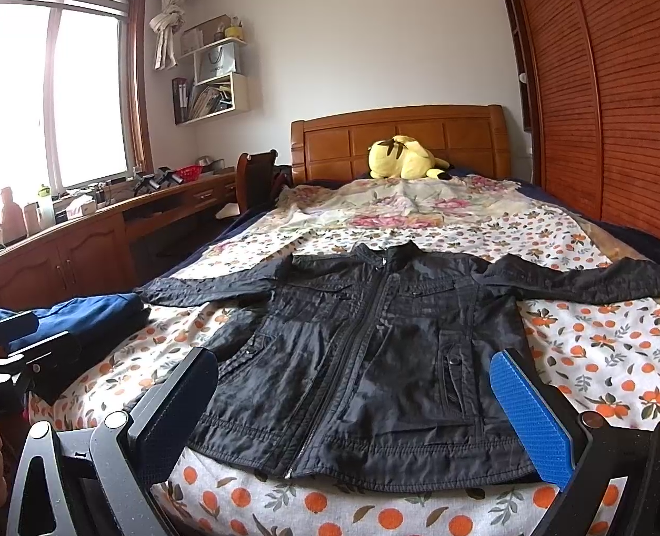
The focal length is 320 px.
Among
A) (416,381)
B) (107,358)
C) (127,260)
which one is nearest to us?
(416,381)

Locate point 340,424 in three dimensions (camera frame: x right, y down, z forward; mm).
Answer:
(8, 150, 290)

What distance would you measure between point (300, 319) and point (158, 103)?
84.03 inches

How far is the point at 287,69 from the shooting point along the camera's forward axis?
201.4 cm

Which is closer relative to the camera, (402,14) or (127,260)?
(127,260)

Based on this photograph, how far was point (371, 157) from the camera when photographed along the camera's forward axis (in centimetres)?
180.3

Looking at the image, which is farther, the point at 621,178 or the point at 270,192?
the point at 270,192

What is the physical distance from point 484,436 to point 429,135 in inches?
77.45

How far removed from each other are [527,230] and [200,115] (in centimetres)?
220.5

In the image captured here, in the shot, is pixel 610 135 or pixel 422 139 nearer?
pixel 610 135

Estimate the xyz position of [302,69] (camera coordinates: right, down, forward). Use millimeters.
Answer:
(-210, -1379, 1996)

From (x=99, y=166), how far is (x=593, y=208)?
2.516 meters

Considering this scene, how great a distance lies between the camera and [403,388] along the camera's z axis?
13.26 inches

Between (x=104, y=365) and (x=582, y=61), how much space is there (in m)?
1.711

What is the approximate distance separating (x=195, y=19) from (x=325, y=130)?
60.97 inches

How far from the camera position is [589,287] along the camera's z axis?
0.469 metres

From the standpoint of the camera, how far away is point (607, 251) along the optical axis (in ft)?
1.837

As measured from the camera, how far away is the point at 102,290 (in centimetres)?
111.7

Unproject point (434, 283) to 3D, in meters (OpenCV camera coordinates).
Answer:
(0.212, 0.032, 0.651)

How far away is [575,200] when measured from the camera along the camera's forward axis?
3.593 feet

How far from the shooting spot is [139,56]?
5.094 ft

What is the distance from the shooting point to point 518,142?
1.806m

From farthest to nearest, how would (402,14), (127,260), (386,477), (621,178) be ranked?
(402,14)
(127,260)
(621,178)
(386,477)
